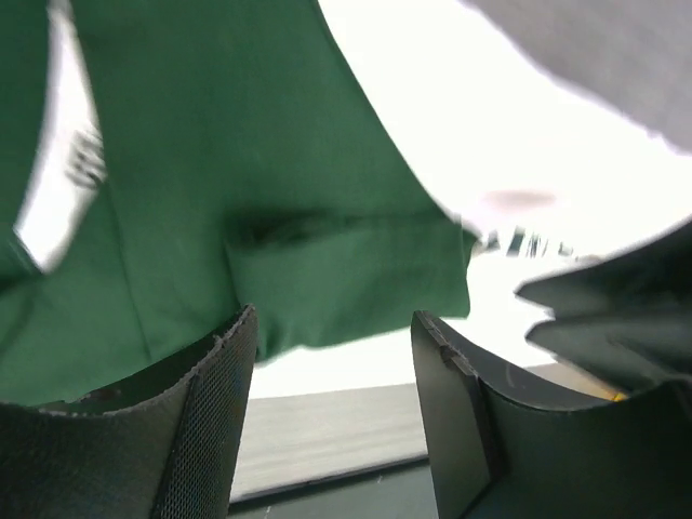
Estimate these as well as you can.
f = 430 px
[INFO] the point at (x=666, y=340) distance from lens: 197 millimetres
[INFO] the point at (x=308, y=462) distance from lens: 327 millimetres
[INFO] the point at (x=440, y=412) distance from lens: 109 millimetres
